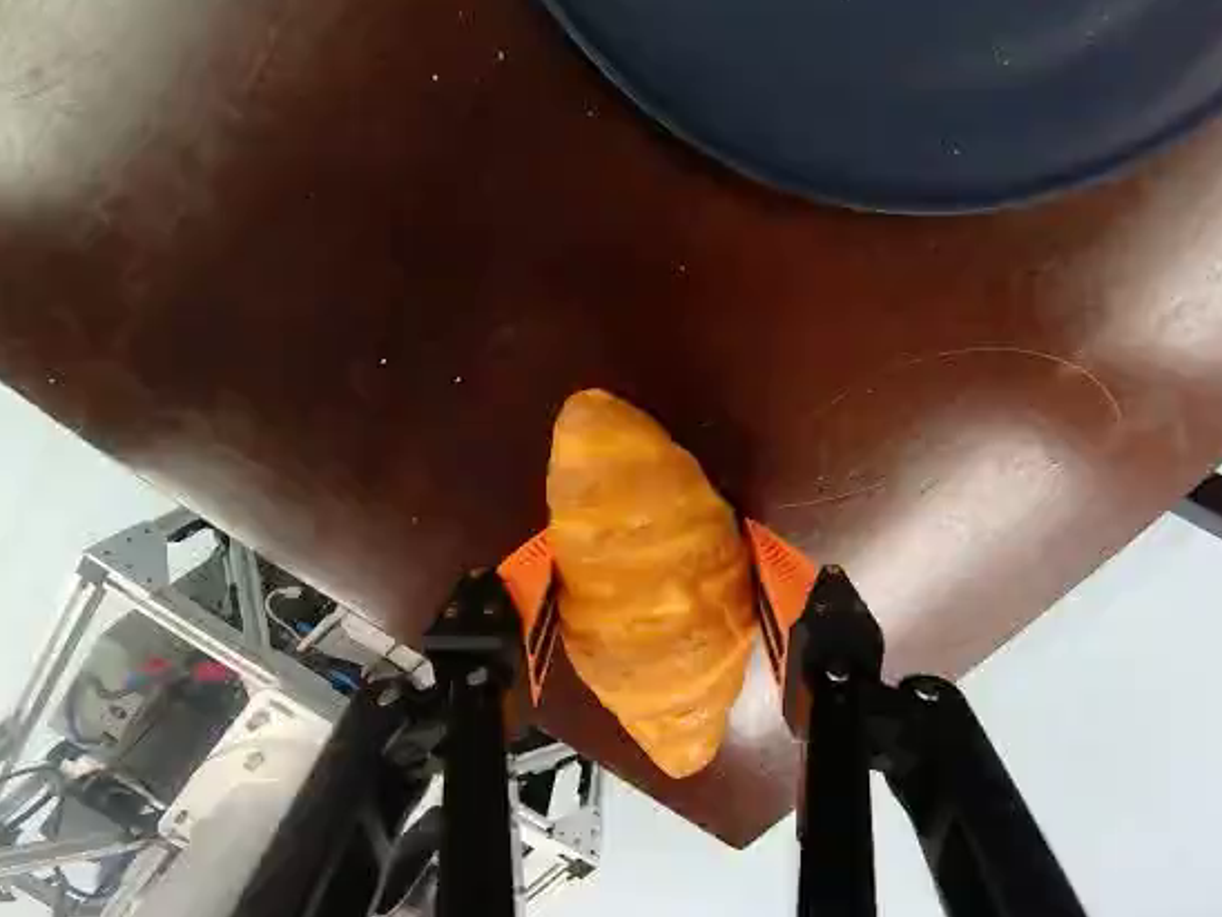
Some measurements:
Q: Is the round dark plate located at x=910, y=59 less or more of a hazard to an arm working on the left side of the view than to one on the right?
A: Less.
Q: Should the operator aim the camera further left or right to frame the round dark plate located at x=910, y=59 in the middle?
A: Right.
